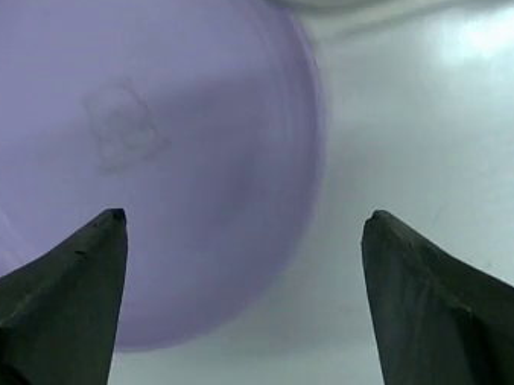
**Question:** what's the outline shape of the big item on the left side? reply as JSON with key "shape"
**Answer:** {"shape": "round"}

**Question:** So is the lavender plate @ 110,114 left of the fingers, or right of them?
**Answer:** left

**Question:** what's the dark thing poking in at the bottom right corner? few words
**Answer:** a gripper finger

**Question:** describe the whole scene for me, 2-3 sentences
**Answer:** A purple plate lies on a pale, shiny surface and fills much of the left side of the view. Two dark gripper fingers reach in from the bottom corners, and part of a blurry greyish object shows at the top edge. The image is soft, with a bright glare at the upper right.

